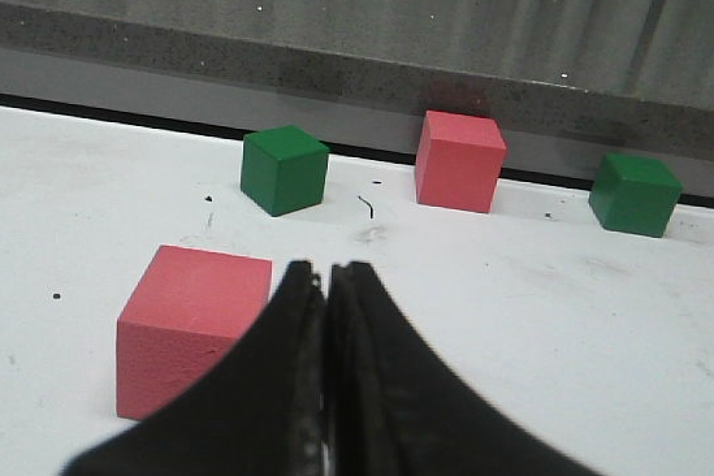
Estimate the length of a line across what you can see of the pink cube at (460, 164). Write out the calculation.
Physical size ≈ 7.9 cm
Edges: (454, 208), (467, 116)
Size in pixels = √((467 − 454)² + (208 − 116)²) = 93 px
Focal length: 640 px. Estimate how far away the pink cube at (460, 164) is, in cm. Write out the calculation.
Depth = focal length × physical size / size in pixels = 640 × 7.9 / 93 = 54.4 cm
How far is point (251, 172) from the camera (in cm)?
48.8
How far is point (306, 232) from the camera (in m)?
0.468
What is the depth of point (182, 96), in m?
0.584
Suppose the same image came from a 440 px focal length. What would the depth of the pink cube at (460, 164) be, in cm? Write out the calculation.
Depth = focal length × physical size / size in pixels = 440 × 7.9 / 93 = 37.4 cm
